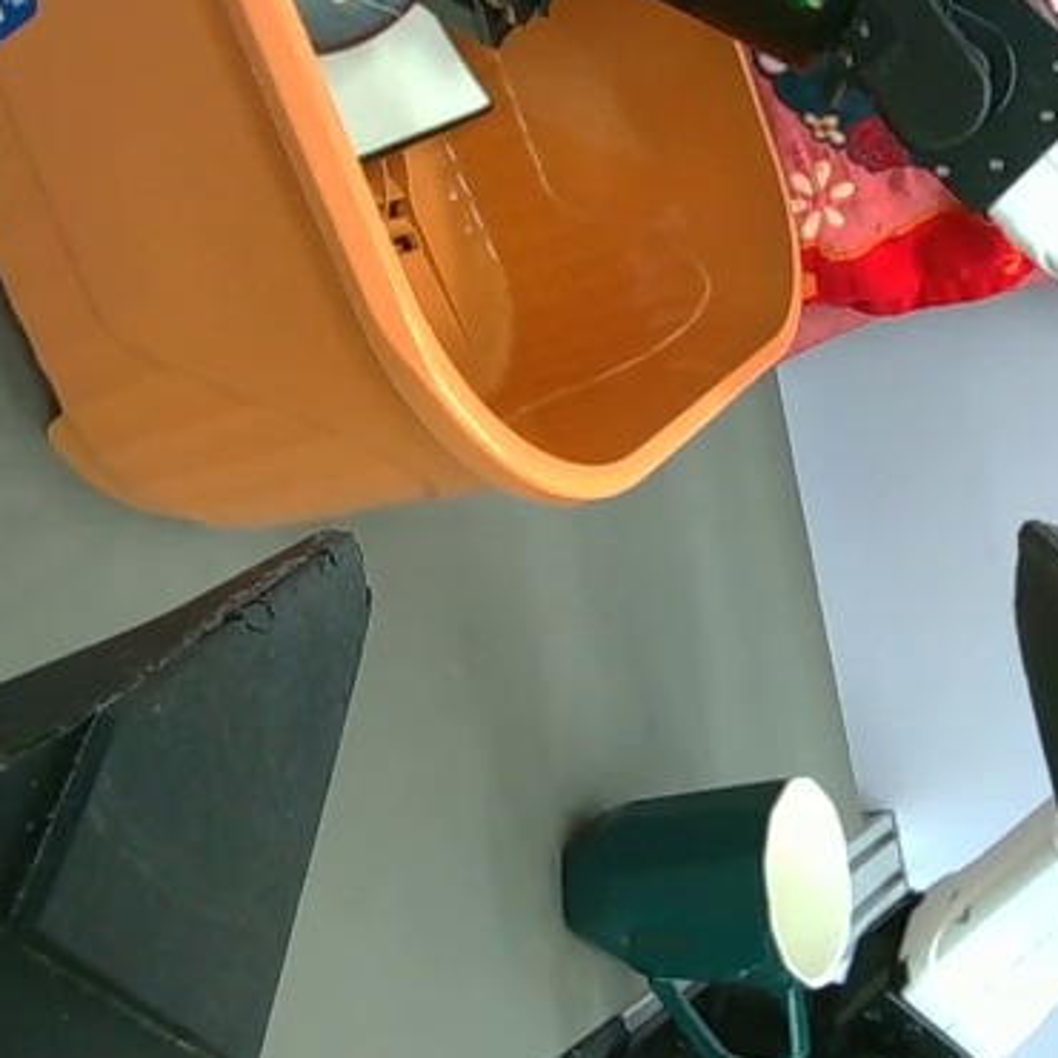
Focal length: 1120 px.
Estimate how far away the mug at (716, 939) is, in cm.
49.8
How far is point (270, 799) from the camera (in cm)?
11.6
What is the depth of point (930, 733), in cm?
84.7
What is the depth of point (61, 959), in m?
0.08
